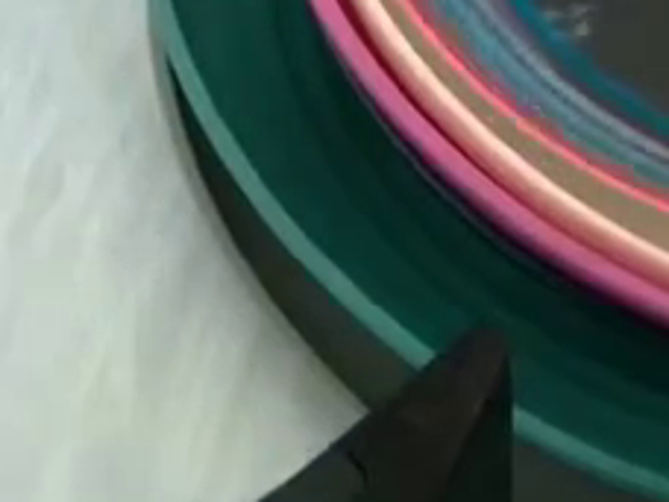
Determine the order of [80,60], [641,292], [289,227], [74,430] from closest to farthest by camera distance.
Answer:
[641,292]
[289,227]
[74,430]
[80,60]

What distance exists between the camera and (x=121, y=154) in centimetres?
19.5

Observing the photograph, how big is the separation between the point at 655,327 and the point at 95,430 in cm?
9.6

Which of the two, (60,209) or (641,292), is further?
(60,209)

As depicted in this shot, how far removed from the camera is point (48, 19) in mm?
210

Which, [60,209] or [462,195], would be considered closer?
[462,195]

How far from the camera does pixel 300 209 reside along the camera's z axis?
0.146 meters

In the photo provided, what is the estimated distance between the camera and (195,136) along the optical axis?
16.3 cm

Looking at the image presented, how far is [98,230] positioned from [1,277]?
1.8cm

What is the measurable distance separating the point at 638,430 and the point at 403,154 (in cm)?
5.3

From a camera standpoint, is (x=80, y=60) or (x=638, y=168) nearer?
(x=638, y=168)

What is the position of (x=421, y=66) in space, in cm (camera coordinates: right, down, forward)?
(1.3, -2.6, 13.6)

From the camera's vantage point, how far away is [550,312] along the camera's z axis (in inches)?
5.47

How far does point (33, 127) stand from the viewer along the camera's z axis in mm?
198

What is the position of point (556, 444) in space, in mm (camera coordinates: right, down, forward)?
(31, 27, 129)

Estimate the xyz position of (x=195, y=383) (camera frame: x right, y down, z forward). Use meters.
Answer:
(-0.023, 0.023, 0.173)

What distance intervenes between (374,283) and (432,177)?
18 millimetres

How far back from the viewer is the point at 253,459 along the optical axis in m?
0.166

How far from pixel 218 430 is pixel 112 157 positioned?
5.9cm

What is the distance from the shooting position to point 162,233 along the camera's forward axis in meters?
0.186

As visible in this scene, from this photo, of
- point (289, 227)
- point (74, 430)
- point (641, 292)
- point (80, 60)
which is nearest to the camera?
point (641, 292)

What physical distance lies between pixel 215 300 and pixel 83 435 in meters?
0.031

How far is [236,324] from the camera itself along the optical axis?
17.7 cm
